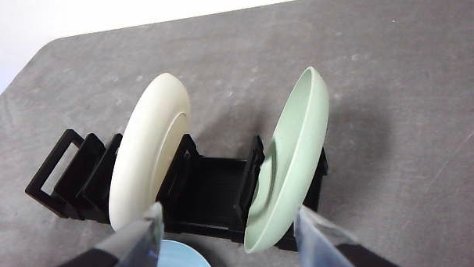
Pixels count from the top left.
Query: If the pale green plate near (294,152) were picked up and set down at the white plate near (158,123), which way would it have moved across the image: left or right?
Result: left
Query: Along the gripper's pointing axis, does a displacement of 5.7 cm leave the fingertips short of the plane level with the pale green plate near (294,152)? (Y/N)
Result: Y
